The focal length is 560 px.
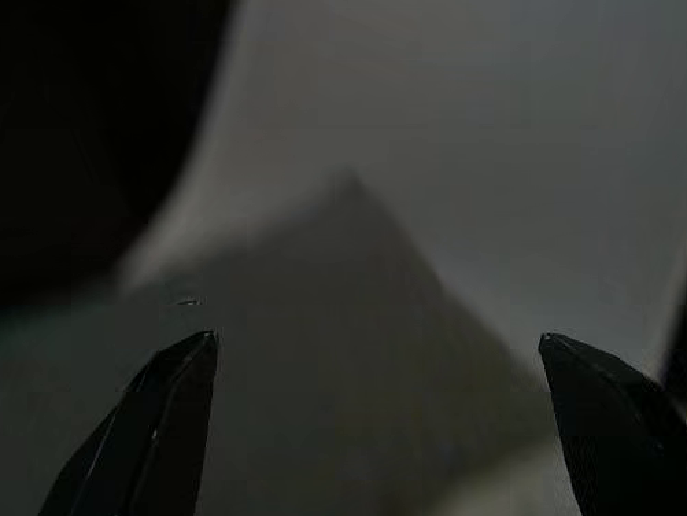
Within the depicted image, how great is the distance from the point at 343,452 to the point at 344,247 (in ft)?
0.549

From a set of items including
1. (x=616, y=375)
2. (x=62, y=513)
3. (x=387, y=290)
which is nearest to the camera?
(x=62, y=513)

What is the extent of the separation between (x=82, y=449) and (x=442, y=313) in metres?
0.345

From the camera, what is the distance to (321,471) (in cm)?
30.8

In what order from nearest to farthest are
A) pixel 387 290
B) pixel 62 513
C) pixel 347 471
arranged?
pixel 62 513 < pixel 347 471 < pixel 387 290

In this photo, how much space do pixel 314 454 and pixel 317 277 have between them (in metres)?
0.137

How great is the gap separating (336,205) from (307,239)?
4.6 centimetres

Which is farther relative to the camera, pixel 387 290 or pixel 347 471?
pixel 387 290

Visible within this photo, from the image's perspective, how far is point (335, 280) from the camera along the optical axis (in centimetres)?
40.9

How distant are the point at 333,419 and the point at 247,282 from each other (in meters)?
0.125

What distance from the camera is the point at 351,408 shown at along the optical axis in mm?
336

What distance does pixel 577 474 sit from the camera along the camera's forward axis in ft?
0.321

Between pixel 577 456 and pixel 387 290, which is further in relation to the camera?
pixel 387 290

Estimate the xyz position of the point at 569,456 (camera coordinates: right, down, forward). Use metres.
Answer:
(0.042, 0.037, 0.102)

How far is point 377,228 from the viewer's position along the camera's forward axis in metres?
0.451

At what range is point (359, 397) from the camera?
342 millimetres

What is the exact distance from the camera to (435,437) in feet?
1.118

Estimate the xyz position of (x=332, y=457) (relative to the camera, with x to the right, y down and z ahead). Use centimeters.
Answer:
(-0.6, 11.4, 31.5)

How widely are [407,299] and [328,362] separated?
8.4cm

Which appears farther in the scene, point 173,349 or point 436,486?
point 436,486

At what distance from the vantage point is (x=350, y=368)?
355 mm

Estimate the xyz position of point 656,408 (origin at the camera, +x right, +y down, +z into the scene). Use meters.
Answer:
(0.047, 0.022, 0.083)

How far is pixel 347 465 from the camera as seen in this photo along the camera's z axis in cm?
31.5
